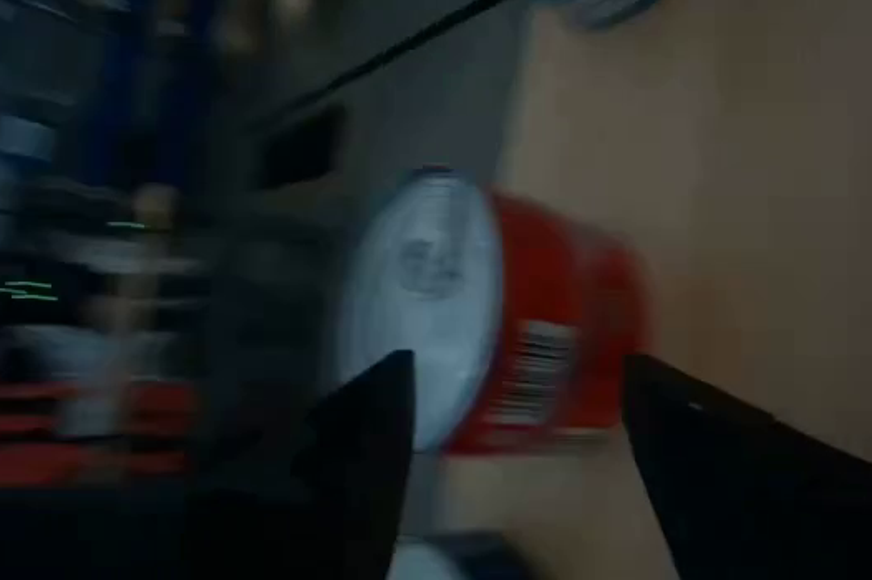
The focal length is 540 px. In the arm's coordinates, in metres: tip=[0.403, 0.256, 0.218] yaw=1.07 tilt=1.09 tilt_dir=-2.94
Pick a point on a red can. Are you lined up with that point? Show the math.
Red can: pixel (511, 323)
Going straight down, the gripper lands at: (695, 411)
Error right in the image ≈ -0.008 m
Error up in the image ≈ 0.015 m
Image right, in the arm's axes = (cos(yaw), sin(yaw)) = (cos(1.07), sin(1.07)) = (0.480, 0.877)
Image up, in the arm's axes = (-sin(yaw), cos(yaw)) = (-0.877, 0.480)
Move = error right × image right + error up × image up = -0.008 × (0.480, 0.877) + 0.015 × (-0.877, 0.480) = (-0.017, 0.000) m
Goal = tip + move = (0.403, 0.256) + (-0.017, 0.000) = (0.386, 0.256) m
Length of the move = √((-0.017)² + 0.000²) = 0.017 m
Lined up (within 0.02 m)? 0.017 < 0.02, so yes
